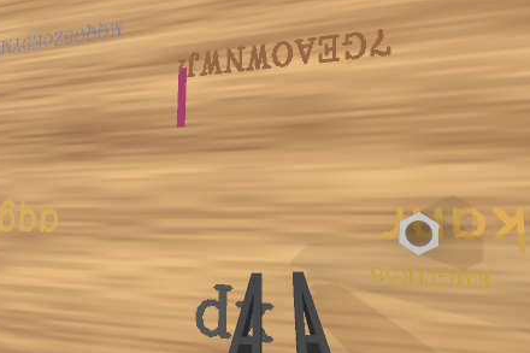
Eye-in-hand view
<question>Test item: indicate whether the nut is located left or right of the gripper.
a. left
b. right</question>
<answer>b.</answer>
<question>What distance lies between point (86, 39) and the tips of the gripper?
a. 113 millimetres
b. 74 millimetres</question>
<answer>a.</answer>
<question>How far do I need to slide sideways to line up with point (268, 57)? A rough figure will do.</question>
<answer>left by 2 millimetres</answer>
